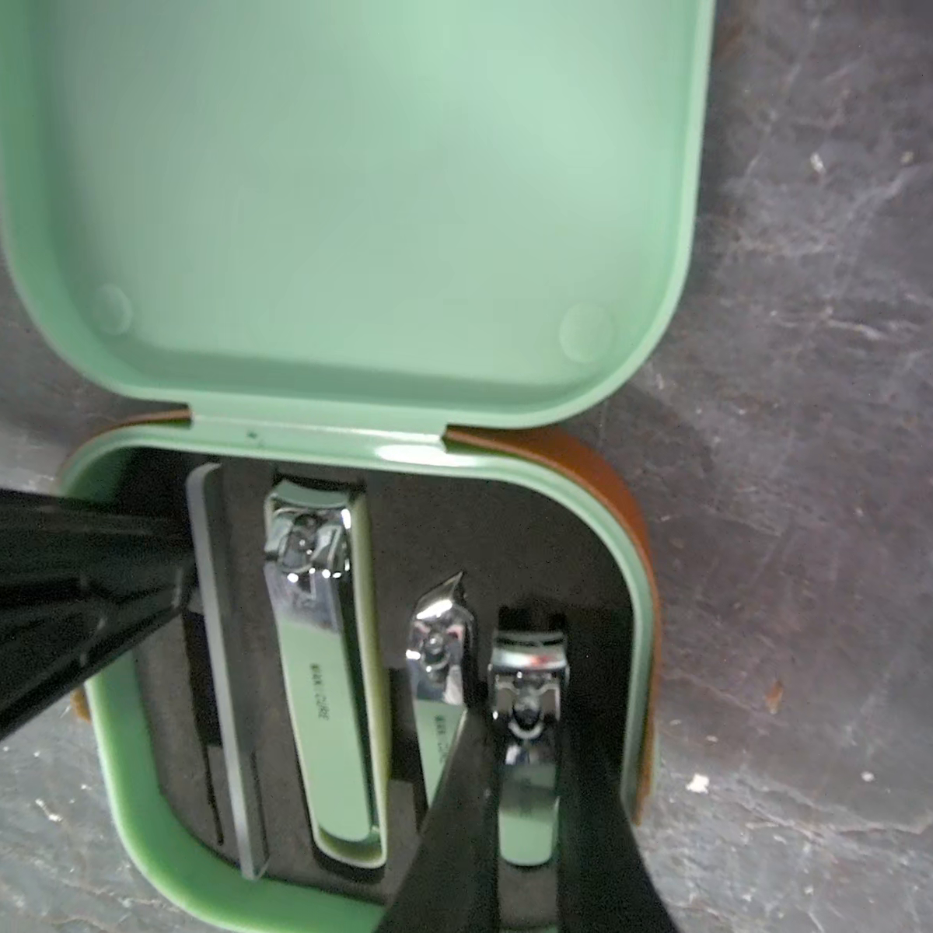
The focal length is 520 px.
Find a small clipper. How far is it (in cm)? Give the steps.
Location: (529, 665)
Edge pixels: (528, 632), (528, 866)
Apparent size = 866 - 632 = 234 px
Real size ≈ 4.0 cm
Depth = focal length × real size / apparent size = 520 × 4.0 / 234 = 8.9 cm
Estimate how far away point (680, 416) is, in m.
0.092
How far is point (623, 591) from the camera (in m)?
0.091
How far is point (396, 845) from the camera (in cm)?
11.1
